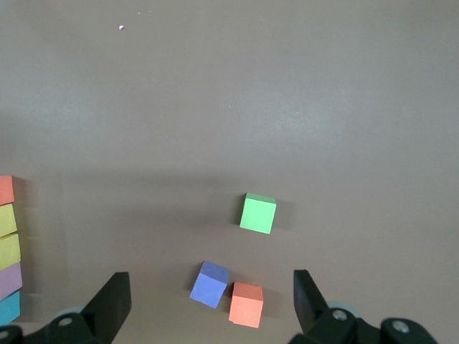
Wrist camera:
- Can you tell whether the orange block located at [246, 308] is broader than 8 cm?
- no
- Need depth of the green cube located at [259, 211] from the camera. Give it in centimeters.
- I'd estimate 53.0 cm.
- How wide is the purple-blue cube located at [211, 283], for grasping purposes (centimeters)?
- 5.8 cm or so.
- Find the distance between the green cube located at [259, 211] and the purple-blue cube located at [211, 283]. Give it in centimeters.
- About 17.4 cm, straight-line.
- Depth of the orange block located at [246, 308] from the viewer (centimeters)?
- Its depth is about 55.5 cm.
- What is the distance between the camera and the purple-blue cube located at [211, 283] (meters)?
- Roughly 0.549 m from the viewpoint.
